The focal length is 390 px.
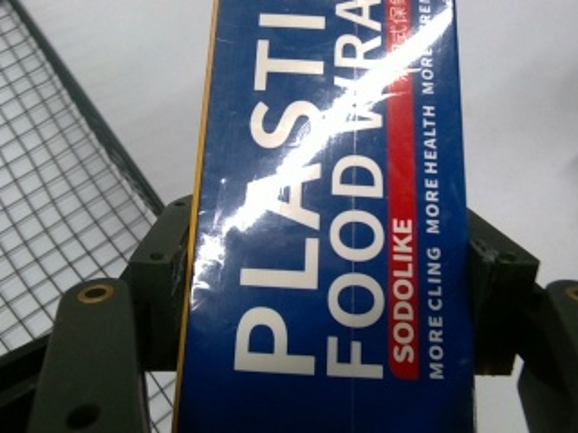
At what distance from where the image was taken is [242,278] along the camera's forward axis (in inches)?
2.80

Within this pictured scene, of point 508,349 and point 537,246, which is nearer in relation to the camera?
point 508,349

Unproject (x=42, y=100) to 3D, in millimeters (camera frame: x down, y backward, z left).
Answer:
(-80, -261, 170)

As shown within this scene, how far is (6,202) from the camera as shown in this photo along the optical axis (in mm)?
239

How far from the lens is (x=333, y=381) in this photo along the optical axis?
0.067m

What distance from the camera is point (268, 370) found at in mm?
67

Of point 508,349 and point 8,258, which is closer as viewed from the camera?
point 508,349

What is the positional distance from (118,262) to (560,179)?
1.000 ft

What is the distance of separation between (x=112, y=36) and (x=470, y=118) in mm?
267

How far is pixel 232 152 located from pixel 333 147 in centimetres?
2.0

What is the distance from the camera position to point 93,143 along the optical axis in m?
0.256

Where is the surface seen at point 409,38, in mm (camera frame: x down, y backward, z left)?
(-38, -85, -26)

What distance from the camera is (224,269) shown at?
0.071 metres

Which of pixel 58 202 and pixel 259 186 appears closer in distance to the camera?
pixel 259 186

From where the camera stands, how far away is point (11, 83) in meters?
0.262

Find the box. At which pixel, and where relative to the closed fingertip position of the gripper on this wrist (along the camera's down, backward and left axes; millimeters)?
[324, 224], offset (-1, 38, -1)

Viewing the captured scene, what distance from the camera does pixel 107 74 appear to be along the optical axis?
0.890 ft

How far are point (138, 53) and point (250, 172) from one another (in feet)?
0.823
